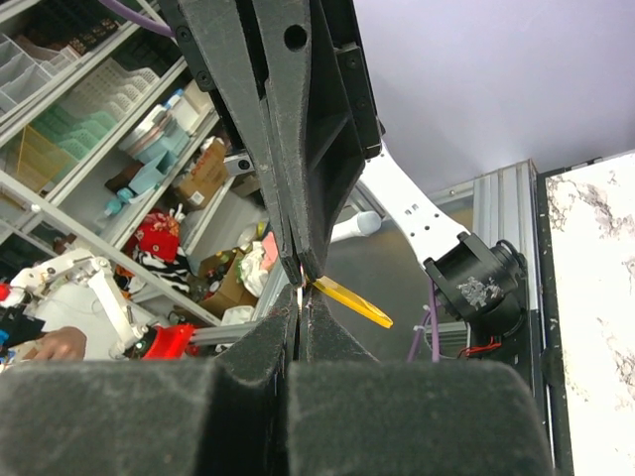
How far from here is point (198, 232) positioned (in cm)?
208.8

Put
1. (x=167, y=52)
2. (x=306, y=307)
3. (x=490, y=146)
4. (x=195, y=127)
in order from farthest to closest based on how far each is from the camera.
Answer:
(x=167, y=52)
(x=195, y=127)
(x=490, y=146)
(x=306, y=307)

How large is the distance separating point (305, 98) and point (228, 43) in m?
0.036

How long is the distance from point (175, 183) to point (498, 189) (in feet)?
6.092

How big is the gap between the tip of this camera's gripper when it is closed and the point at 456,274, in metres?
0.302

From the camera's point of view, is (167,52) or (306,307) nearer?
(306,307)

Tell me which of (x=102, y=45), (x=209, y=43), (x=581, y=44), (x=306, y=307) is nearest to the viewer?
(x=306, y=307)

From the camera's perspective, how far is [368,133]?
0.179 m

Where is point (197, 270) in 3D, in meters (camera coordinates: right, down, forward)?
(-0.657, 0.162, 2.094)

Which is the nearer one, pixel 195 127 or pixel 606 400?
pixel 606 400

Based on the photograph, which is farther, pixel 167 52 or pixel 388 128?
pixel 167 52

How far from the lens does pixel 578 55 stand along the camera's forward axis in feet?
1.631

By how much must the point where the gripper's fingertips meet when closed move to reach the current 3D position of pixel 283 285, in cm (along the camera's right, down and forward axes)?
(-7.6, 8.1, 72.1)

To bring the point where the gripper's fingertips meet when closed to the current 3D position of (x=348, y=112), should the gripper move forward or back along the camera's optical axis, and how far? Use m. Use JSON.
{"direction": "forward", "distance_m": 0.020}

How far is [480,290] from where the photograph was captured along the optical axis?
40.2 cm

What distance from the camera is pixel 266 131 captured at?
13.4 centimetres

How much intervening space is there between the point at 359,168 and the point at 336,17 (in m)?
0.063

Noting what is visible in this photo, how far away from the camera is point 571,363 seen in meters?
0.417

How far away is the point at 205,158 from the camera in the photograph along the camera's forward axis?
2.255m

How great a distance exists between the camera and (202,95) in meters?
2.409

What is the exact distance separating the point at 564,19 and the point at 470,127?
0.184m

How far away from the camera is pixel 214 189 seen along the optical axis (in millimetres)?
2282

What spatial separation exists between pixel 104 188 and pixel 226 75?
2.382 metres

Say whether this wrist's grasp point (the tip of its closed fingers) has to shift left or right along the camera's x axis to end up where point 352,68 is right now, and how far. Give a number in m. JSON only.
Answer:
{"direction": "right", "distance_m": 0.020}

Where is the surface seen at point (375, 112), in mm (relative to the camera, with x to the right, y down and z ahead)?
(25, -58, 177)

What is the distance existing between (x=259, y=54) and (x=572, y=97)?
0.563 metres

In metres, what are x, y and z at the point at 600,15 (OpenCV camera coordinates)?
(0.335, -0.268, 0.460)
